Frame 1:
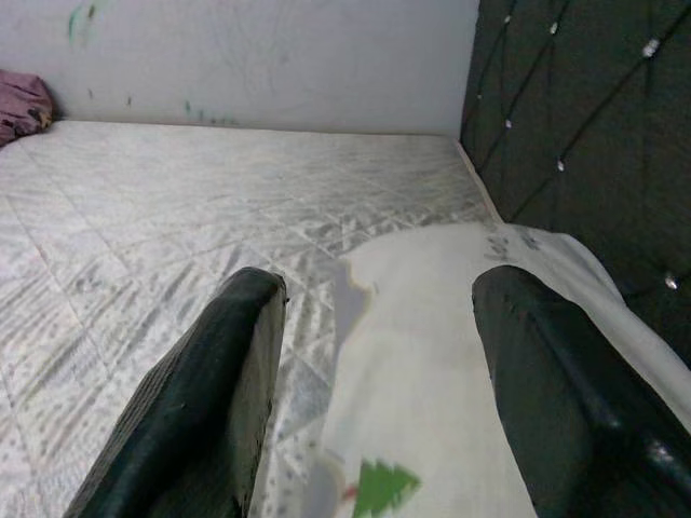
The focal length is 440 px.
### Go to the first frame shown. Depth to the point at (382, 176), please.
104.0 cm

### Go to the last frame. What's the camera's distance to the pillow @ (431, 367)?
34.3 cm

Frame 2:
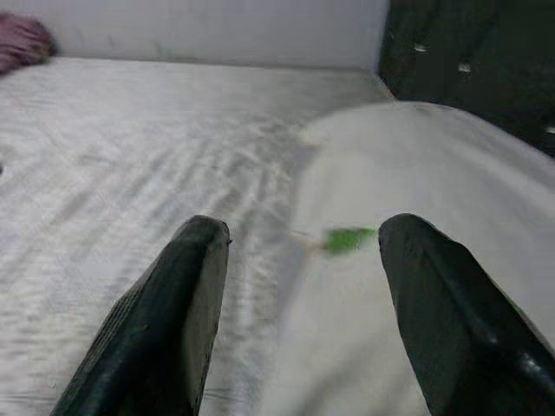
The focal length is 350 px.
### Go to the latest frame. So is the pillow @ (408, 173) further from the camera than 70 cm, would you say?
no

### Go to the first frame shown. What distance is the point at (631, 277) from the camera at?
46.9 cm

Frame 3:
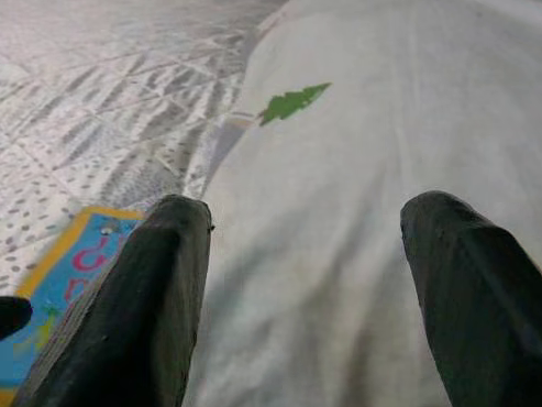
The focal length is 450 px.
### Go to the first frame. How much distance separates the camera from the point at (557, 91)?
65.5 cm

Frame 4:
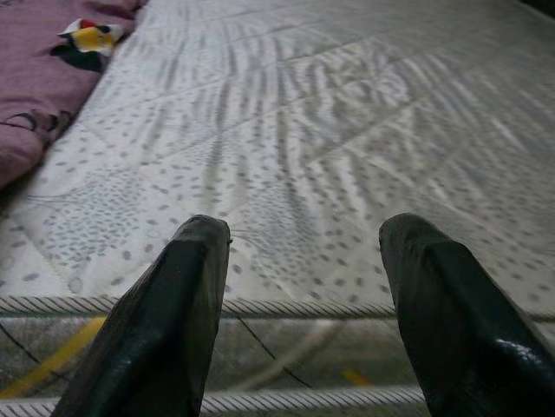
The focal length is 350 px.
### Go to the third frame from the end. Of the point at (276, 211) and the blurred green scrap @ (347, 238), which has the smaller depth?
the blurred green scrap @ (347, 238)

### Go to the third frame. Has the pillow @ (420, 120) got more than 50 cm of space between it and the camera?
no

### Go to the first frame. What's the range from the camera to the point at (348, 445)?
32.8 cm

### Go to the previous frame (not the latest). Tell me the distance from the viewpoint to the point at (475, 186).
18.0 cm

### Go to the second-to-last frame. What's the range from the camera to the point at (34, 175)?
45.6 cm

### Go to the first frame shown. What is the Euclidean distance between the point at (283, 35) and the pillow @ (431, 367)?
114.3 cm

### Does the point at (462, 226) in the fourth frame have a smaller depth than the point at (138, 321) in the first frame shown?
yes

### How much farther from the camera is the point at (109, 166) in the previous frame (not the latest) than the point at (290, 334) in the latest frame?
22.8 cm

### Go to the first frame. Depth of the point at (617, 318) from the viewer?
38.0 cm

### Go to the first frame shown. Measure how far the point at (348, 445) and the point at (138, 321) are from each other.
40.3 cm

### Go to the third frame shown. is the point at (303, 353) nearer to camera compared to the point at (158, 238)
no

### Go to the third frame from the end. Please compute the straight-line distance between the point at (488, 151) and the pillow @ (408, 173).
9.6 cm

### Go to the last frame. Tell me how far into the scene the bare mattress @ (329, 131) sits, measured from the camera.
42.5 cm

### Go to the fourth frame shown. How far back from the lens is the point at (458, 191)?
38.1 cm

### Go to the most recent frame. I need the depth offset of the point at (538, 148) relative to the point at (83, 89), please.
11.1 cm

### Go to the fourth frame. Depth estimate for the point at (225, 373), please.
24.1 cm

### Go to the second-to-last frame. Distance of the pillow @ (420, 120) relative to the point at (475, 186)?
4.5 cm

